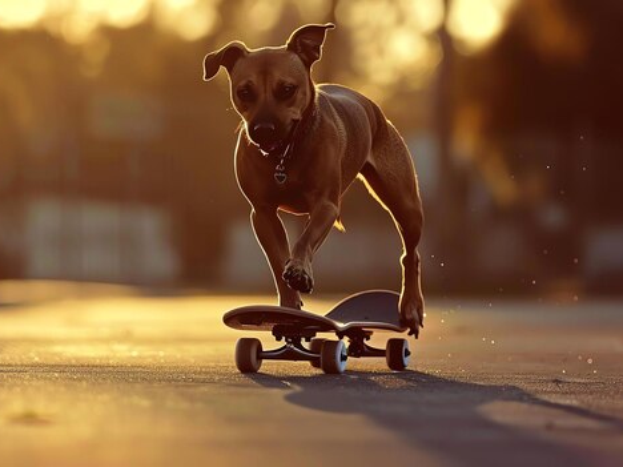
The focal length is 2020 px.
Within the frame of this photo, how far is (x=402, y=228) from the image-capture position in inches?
468

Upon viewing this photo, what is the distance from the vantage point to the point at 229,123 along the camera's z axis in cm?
3923

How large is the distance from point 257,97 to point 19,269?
2799 centimetres

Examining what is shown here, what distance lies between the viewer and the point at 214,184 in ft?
128

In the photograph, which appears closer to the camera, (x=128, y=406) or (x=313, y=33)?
(x=128, y=406)

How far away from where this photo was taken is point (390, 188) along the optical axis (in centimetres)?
1184

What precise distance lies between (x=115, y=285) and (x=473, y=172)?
7.07 meters

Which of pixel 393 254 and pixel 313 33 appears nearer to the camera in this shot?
pixel 313 33

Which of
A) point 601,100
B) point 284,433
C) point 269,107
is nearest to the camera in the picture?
point 284,433

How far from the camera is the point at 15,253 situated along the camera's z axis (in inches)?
1491

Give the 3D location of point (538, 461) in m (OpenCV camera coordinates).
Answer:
(0.75, 0.75, 6.67)

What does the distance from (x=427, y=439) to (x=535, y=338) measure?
9692mm

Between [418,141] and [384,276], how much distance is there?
557 cm

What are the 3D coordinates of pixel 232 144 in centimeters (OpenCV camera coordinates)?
(-155, -175, 3960)

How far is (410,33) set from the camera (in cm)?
3801

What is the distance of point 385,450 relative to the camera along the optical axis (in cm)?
691

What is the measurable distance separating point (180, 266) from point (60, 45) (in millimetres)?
6767

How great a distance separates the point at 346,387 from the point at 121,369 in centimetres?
194

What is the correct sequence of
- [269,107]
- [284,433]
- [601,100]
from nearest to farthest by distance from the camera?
[284,433], [269,107], [601,100]

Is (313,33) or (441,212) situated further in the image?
(441,212)

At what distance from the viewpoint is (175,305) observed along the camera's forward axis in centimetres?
2622

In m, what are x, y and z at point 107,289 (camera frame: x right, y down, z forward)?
(-3.46, 0.95, 34.16)

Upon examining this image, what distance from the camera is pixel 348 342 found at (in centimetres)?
1193
